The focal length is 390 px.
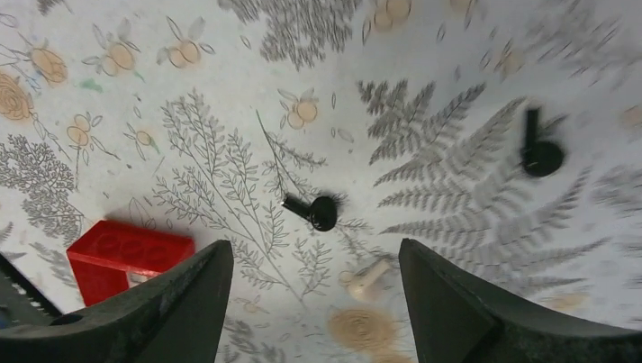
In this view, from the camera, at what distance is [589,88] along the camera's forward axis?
161 mm

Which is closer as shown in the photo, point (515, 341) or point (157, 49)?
point (515, 341)

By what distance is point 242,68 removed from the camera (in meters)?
0.184

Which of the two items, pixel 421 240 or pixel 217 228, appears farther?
pixel 217 228

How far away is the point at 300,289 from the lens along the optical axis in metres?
0.248

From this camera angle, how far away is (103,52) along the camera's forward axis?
0.631ft

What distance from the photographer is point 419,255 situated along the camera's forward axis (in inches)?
4.77

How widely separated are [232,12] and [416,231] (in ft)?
0.463

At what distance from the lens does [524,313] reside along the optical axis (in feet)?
0.247

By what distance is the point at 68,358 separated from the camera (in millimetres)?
51

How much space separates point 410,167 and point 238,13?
0.348ft

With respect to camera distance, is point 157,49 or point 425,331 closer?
point 425,331

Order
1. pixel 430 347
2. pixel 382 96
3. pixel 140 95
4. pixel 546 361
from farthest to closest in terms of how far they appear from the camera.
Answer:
pixel 140 95, pixel 382 96, pixel 430 347, pixel 546 361

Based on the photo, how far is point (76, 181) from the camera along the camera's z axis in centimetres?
23.7

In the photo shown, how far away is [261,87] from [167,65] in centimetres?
4.8

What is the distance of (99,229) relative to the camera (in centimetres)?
23.9

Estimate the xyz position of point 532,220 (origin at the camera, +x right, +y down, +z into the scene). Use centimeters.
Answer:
(10.6, 2.0, 19.5)

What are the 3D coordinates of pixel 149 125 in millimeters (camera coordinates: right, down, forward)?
(-92, -30, 208)

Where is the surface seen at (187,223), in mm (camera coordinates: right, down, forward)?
(-82, 26, 238)

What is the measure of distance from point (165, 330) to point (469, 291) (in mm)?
69

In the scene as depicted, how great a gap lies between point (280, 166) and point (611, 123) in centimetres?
15.1

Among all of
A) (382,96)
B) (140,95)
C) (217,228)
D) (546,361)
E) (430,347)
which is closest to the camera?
(546,361)

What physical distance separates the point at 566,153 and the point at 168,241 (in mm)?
219
